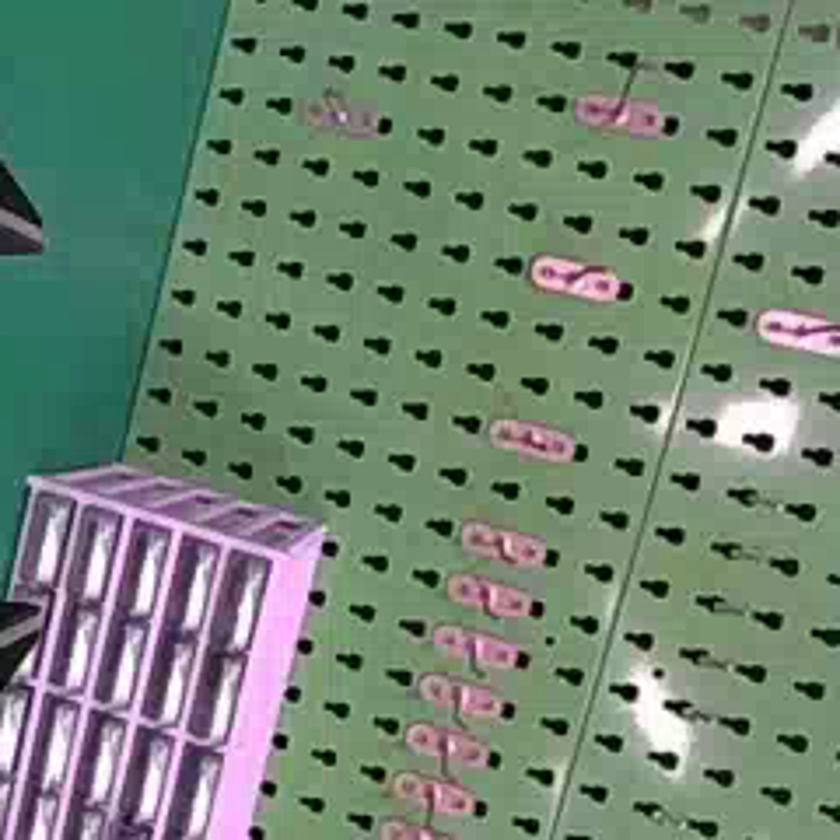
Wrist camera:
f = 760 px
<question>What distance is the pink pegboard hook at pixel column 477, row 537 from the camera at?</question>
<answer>The camera is 27.7 inches from the pink pegboard hook at pixel column 477, row 537.</answer>
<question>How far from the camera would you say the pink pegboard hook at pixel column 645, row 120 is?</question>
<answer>26.1 inches.</answer>
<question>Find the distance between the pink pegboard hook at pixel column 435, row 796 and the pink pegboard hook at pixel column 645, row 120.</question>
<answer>25.5 inches</answer>
